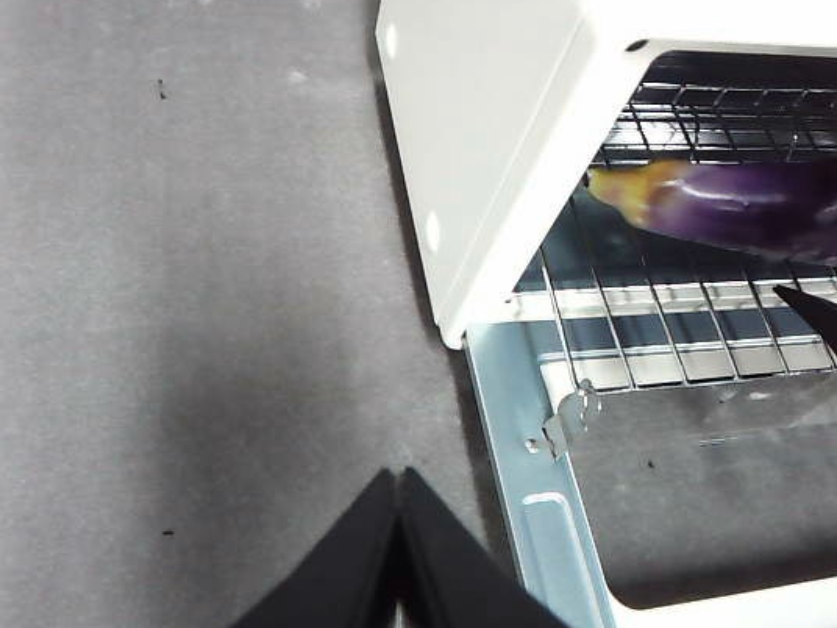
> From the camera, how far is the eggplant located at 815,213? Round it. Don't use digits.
ten inches
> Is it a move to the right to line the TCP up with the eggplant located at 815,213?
yes
